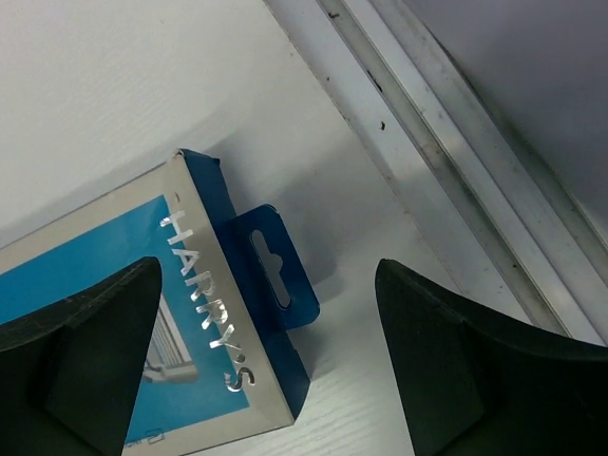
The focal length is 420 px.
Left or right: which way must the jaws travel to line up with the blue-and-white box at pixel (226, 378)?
left
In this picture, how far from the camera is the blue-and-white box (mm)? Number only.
160
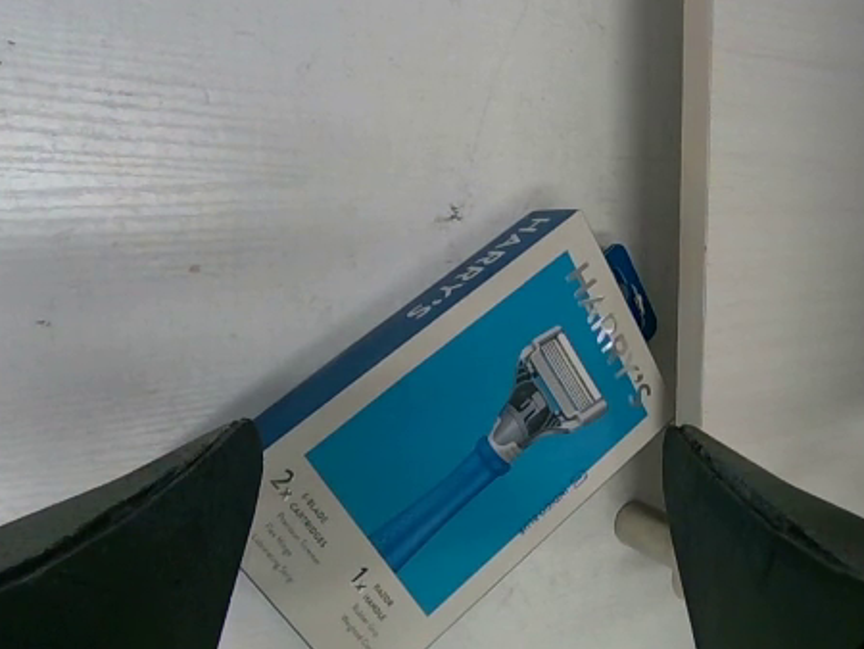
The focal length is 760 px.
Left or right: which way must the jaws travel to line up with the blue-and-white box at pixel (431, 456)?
left
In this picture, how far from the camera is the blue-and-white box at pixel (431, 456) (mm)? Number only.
292
